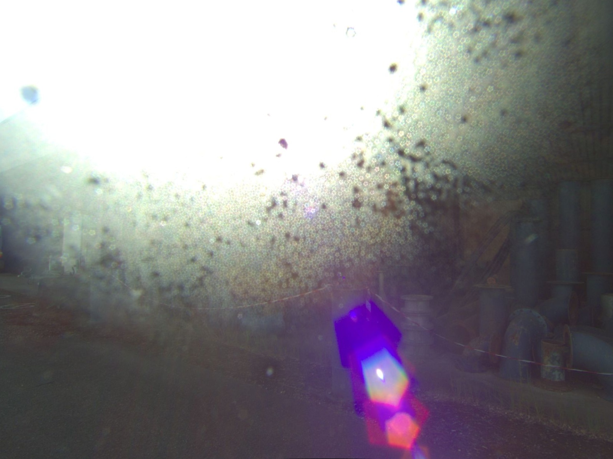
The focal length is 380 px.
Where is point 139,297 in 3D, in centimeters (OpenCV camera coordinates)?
(-335, 131, 773)

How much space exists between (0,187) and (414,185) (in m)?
26.6

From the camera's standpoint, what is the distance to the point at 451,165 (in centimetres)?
1436

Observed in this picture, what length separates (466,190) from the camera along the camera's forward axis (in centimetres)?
1737

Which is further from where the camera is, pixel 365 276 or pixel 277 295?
pixel 365 276

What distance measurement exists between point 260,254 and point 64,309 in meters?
4.40

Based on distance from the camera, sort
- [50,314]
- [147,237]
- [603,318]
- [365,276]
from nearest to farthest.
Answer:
[603,318] → [50,314] → [365,276] → [147,237]

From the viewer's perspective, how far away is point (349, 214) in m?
21.6

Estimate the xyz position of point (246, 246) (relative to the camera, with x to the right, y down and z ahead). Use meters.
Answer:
(-1.09, 0.31, 6.98)

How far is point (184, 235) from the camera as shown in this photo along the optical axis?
38.1 ft

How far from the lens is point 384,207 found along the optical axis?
20.2 meters

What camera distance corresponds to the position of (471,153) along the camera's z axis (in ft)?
42.2

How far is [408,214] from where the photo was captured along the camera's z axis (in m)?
19.3

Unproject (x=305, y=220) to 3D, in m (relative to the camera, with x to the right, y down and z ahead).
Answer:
(0.00, -0.35, 15.92)

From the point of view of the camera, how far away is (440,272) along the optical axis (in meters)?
13.9

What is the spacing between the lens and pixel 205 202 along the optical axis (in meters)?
12.2

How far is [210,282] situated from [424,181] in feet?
41.2

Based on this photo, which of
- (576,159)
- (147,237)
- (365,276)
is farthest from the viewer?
(576,159)

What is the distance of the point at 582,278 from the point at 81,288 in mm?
9500

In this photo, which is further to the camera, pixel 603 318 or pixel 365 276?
pixel 365 276

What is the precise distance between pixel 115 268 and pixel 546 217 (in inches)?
350

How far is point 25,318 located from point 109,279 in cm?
177

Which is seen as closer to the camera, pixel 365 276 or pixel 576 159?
pixel 365 276
